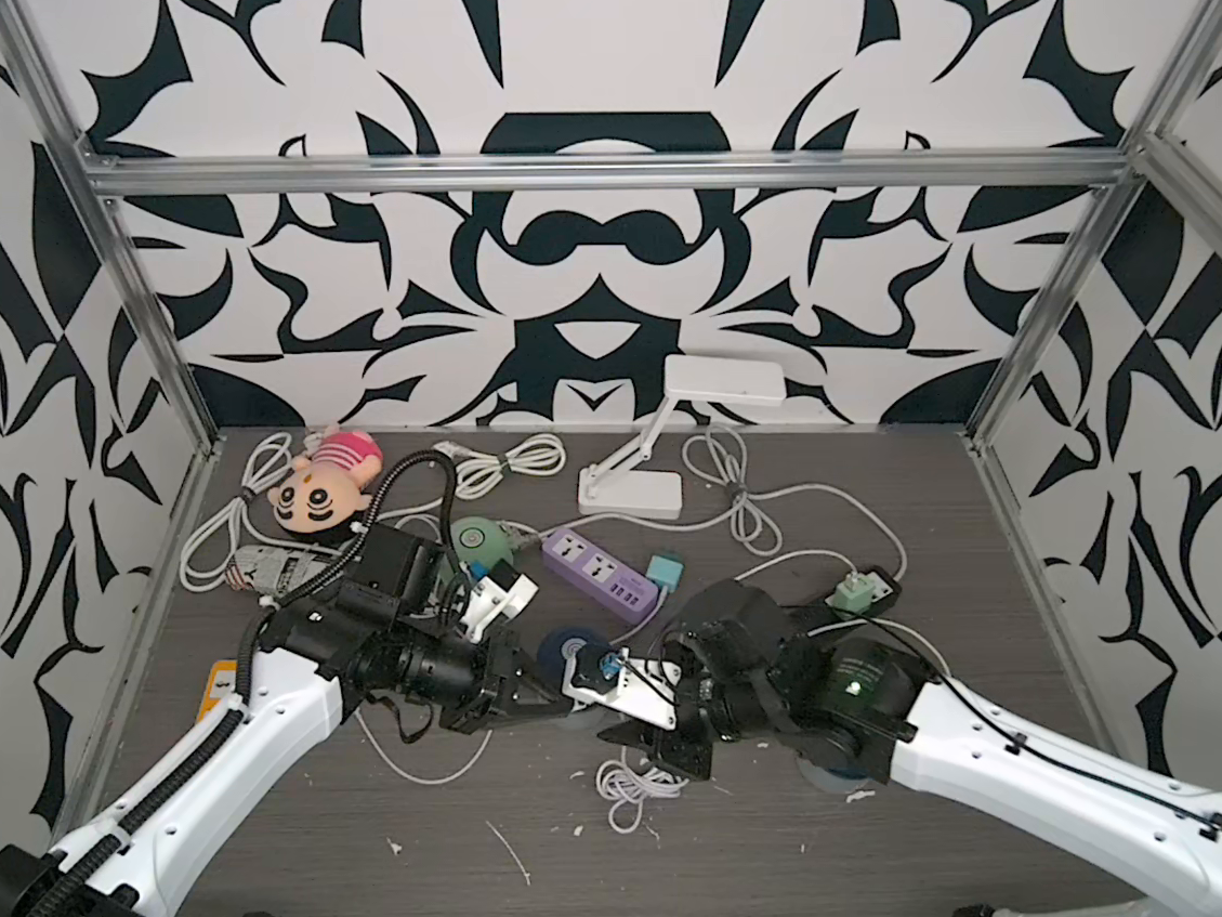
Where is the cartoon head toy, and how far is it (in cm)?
(333, 472), 106.8 cm
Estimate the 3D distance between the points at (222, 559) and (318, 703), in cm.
59.6
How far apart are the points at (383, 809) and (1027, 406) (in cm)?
101.8
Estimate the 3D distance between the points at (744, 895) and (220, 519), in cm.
79.2
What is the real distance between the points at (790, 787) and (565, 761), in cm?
24.6
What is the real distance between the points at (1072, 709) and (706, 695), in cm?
59.8
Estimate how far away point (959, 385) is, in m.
1.206
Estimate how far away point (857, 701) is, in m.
0.527
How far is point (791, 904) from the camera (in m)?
0.820
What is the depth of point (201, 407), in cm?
121.2
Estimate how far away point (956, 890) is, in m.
0.814
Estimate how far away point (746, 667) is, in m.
0.576
